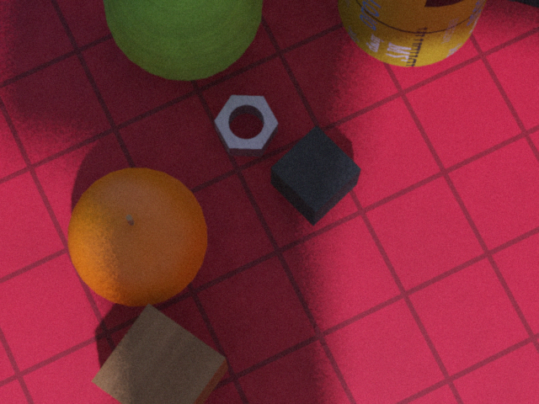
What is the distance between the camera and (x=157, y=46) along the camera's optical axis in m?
0.566

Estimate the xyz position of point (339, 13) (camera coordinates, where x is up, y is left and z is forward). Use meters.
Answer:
(0.090, -0.034, 0.618)

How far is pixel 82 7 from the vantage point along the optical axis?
2.053 feet

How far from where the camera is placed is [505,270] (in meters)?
0.596

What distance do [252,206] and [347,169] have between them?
53mm

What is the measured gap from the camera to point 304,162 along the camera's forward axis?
1.898 feet

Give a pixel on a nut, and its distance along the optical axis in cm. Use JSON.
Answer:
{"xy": [242, 108], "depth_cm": 60.4}

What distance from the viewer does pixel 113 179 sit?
0.556 metres

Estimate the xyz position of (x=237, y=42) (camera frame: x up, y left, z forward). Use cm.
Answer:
(7.1, 1.4, 57.5)

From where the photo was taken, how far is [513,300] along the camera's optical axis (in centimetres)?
59.3

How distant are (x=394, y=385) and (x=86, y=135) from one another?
7.30 inches

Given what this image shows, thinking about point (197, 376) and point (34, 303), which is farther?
point (34, 303)

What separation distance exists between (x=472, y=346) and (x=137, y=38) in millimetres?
205

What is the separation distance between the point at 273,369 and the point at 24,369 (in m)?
0.113

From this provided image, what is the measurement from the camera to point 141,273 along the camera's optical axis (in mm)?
545

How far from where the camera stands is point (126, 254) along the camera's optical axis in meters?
0.542

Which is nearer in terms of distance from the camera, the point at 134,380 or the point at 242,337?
the point at 134,380

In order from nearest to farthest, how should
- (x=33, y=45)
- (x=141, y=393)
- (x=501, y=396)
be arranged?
(x=141, y=393) → (x=501, y=396) → (x=33, y=45)
